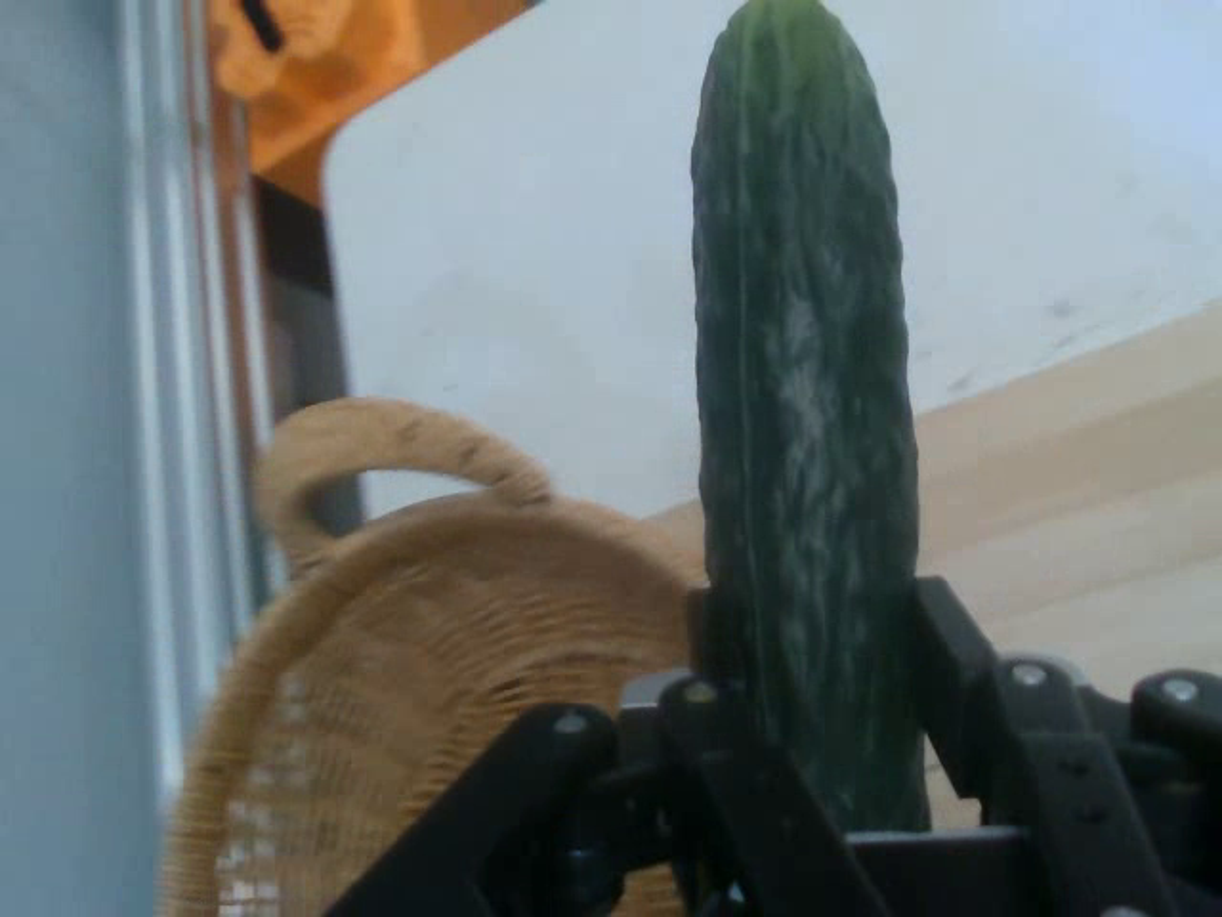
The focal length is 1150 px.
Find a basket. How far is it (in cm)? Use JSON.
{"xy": [464, 610], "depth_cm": 42.0}
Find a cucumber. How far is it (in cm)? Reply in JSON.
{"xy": [808, 440], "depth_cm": 16.4}
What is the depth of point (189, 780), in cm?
40.4
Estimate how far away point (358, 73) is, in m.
0.686
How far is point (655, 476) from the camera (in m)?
0.420
